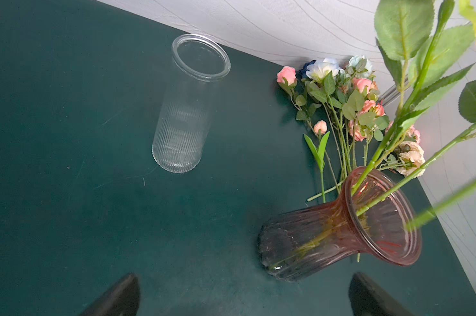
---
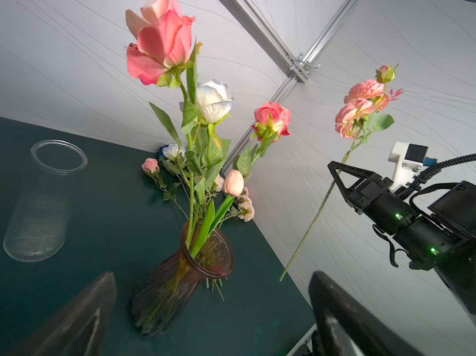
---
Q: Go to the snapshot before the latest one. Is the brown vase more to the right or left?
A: Right
